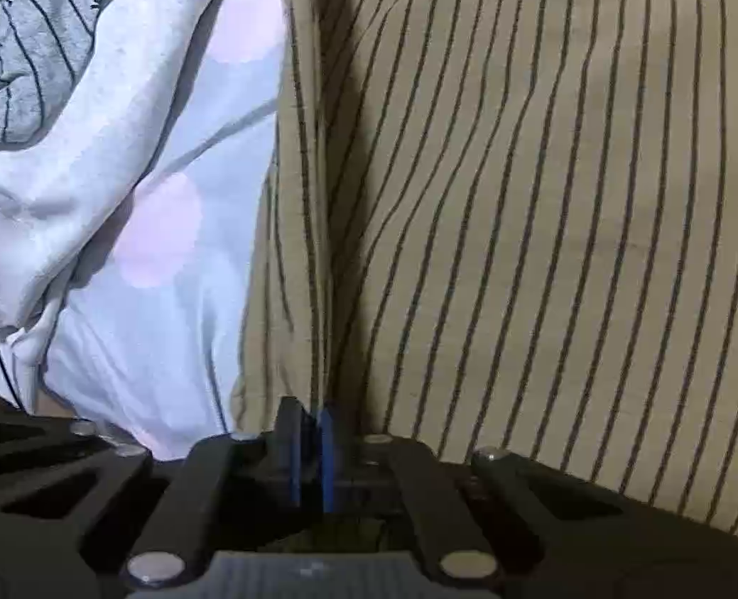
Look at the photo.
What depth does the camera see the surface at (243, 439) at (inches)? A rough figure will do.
~4 in

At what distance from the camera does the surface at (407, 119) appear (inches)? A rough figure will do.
~8 in

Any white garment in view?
yep

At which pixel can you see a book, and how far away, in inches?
can't see any book

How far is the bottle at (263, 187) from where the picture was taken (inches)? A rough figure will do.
bottle not visible

